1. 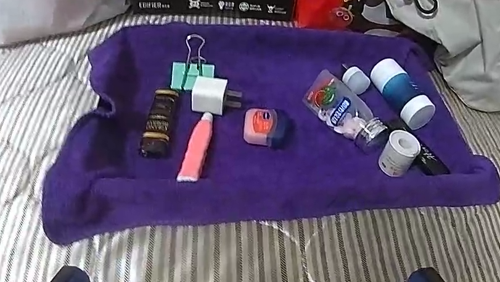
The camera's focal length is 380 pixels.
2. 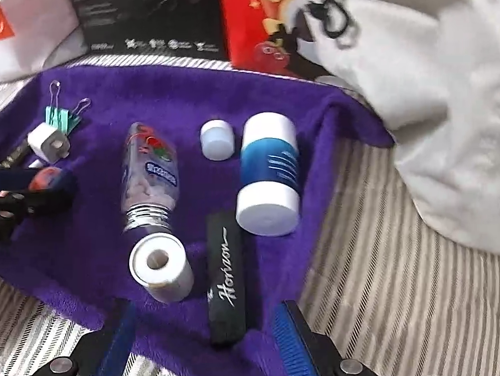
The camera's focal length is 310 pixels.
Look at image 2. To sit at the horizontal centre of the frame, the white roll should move right.
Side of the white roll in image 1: right.
